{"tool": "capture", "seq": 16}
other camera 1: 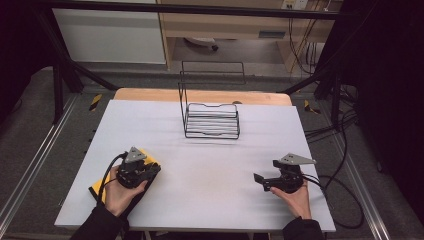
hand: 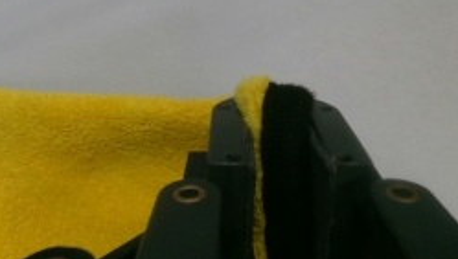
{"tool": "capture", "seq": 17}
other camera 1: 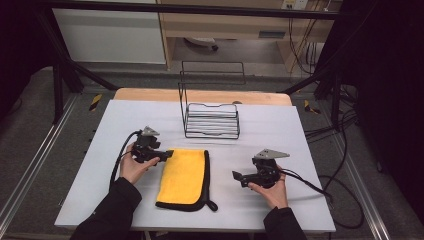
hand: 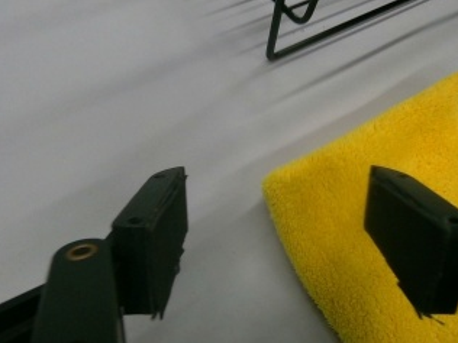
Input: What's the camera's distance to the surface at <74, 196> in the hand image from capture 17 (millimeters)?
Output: It's 140 mm away.
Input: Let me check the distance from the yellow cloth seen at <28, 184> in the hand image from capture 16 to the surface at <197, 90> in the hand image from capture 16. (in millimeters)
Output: Just about 76 mm.
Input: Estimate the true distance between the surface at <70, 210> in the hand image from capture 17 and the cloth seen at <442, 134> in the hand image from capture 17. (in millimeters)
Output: ~175 mm
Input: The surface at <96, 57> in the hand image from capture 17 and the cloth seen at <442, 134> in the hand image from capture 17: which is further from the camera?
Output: The surface at <96, 57> in the hand image from capture 17 is the more distant one.
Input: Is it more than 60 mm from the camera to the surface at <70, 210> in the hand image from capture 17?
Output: Yes.
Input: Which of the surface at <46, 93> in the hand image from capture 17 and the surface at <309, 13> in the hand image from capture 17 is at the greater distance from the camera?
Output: The surface at <309, 13> in the hand image from capture 17.
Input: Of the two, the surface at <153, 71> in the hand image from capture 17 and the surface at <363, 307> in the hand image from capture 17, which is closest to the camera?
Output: the surface at <363, 307> in the hand image from capture 17
